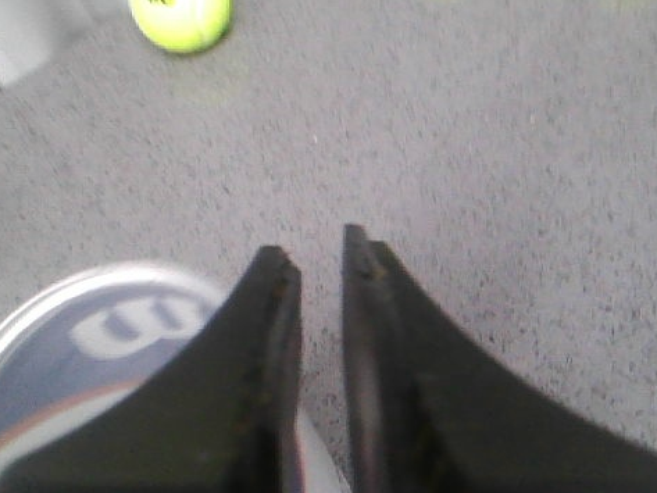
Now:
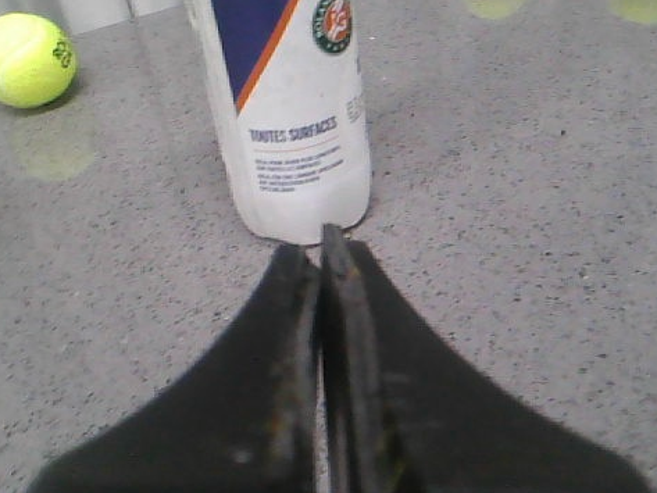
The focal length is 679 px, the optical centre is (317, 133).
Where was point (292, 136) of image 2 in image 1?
out of view
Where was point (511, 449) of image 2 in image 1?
on the gripper
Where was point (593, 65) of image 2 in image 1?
[601, 205]
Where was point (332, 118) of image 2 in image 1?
out of view
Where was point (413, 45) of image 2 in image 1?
[377, 156]
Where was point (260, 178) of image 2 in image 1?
out of view
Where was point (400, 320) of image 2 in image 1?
on the gripper
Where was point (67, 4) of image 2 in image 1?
out of view
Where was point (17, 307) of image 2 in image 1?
out of view
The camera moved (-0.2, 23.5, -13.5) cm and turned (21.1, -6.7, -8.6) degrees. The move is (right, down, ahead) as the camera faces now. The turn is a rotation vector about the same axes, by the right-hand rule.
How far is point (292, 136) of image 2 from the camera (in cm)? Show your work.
Same point in image 1: out of view, so can't triangulate
Estimated depth ~ 29.6 cm
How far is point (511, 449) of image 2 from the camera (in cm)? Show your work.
Same point in image 1: it moves with the camera, so can't triangulate
Estimated depth ~ 6.3 cm
